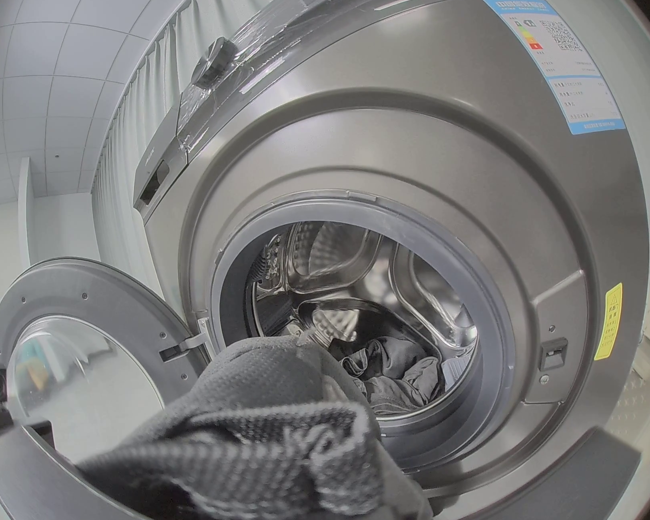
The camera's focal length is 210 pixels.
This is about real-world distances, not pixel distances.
Please determine how far apart point 397,307 and point 251,78 are. Roughly is fine.
0.43 metres

Please determine how far apart point 432,329 and point 162,95 are. Roughly is fine.
1.92 metres

Please determine how far apart point 152,387 and point 154,227 are. Roughly is fine.
0.25 metres

quick check: point 154,227 or point 152,387 closer to cam?
Point 152,387

What distance is point 251,78 from the camera at? Roughly is fine.
0.14 metres

which of point 449,214 and point 432,329 does the camera see from farther away
Point 432,329

